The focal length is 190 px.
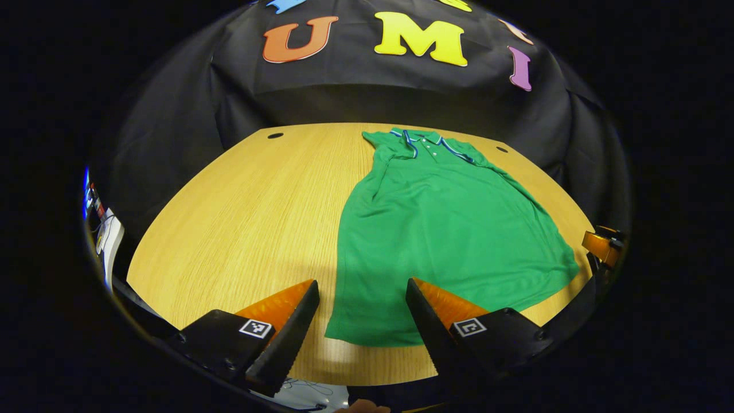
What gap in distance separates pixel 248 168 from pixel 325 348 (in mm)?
384

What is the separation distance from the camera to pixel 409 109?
0.553 metres

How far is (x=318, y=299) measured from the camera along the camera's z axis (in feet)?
0.455

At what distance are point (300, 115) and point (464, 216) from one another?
651mm

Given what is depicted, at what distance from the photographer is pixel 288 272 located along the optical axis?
16.5 cm

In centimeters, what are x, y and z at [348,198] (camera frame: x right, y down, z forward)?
(-2.3, -2.2, 25.0)

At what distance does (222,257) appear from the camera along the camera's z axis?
0.540 ft

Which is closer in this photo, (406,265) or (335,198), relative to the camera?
(406,265)

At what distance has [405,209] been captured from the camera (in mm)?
235

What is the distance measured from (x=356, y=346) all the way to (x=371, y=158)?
0.343 metres

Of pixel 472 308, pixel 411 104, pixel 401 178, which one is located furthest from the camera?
pixel 411 104

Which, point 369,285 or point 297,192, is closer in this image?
point 369,285

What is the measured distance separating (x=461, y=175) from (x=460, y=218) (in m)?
0.132

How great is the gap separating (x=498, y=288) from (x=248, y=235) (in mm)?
304

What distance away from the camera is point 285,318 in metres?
0.083

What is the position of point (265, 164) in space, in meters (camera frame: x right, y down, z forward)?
(-0.213, -0.115, 0.335)

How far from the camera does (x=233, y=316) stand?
6.4cm

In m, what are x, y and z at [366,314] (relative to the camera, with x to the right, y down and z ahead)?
(0.001, 0.101, 0.137)

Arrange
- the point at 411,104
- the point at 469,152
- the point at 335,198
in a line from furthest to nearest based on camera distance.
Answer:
1. the point at 411,104
2. the point at 469,152
3. the point at 335,198

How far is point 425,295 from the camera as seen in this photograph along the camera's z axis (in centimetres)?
11.5

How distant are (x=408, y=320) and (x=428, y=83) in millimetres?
726

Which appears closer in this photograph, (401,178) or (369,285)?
(369,285)

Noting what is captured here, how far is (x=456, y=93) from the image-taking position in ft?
1.576
